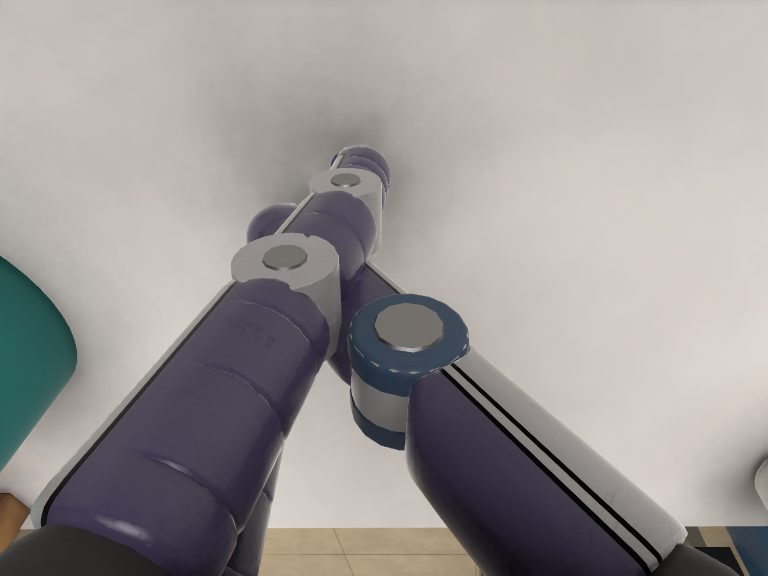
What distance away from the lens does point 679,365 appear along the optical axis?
186 mm

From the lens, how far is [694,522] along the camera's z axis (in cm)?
26.7

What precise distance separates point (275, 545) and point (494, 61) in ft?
7.864

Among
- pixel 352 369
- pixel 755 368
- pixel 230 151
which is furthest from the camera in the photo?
pixel 755 368

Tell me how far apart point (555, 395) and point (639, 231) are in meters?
0.085

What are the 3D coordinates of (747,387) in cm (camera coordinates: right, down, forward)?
(15.3, 4.2, 19.3)

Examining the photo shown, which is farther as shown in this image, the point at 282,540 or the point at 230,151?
the point at 282,540

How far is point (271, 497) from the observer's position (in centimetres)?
7.6

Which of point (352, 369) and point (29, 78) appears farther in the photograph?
point (29, 78)

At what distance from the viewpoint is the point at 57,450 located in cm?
25.3

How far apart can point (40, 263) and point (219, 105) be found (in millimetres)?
99

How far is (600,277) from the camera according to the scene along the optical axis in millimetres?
161

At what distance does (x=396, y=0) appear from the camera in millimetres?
112

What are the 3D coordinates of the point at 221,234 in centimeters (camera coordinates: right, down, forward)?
(-5.6, -1.8, 15.8)

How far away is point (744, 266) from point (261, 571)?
105.94 inches

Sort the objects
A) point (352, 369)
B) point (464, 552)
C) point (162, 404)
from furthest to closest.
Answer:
point (464, 552)
point (352, 369)
point (162, 404)

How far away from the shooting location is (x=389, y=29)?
11.6 cm

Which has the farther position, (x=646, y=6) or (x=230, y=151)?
(x=230, y=151)

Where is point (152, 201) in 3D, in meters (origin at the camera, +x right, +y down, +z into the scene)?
(-0.076, -0.028, 0.151)

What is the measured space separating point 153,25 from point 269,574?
2734 mm

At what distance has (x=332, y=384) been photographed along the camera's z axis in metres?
0.205

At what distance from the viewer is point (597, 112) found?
4.97 inches

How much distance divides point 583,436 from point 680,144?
0.144 m
